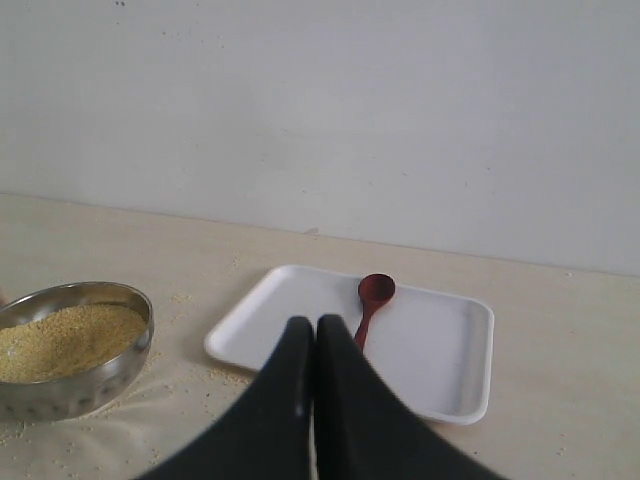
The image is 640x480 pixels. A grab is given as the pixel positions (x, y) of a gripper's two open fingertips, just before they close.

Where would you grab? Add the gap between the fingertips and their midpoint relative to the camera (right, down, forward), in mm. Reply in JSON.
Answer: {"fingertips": [[350, 295], [401, 299]], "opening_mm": 59, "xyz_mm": [68, 90, 571]}

